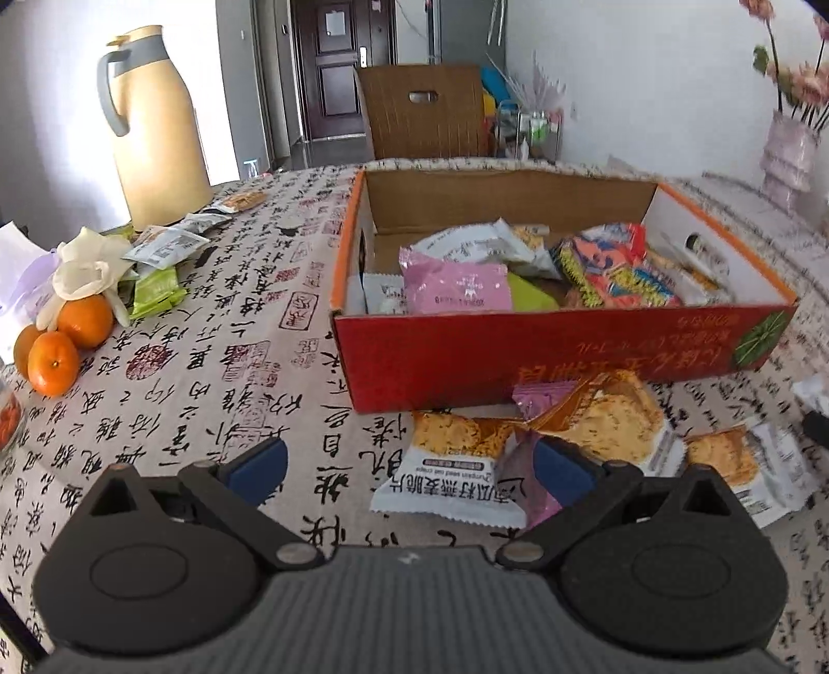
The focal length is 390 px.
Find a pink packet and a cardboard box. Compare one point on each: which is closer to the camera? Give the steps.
Pink packet: pixel (436, 286), depth ≈ 22.7 cm
Cardboard box: pixel (444, 359), depth ≈ 18.6 cm
Compare the depths: 18.6 < 22.7
Closer to the camera: cardboard box
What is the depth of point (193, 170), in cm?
46.1
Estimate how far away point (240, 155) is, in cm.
235.1
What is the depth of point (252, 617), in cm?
4.1
